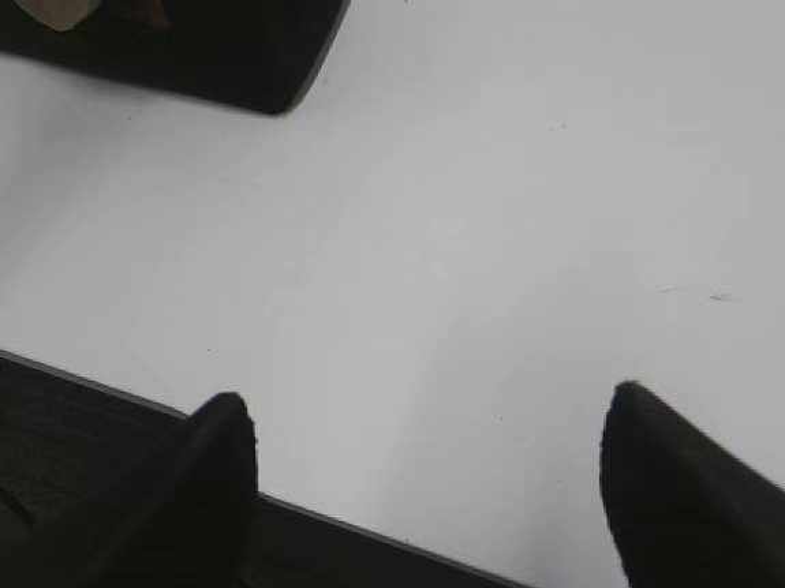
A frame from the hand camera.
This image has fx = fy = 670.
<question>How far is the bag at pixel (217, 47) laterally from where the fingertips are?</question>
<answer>It comes to 119 mm left.</answer>
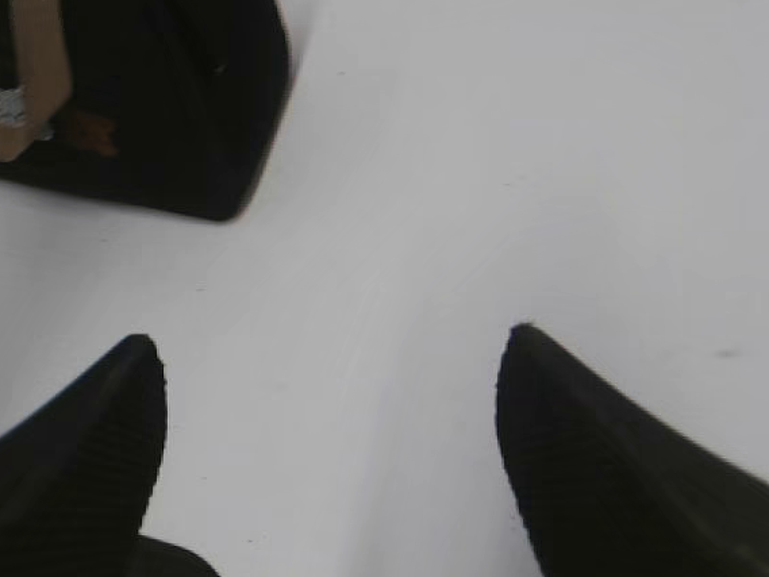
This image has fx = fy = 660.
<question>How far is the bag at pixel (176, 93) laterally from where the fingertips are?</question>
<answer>It comes to 82 mm left.</answer>
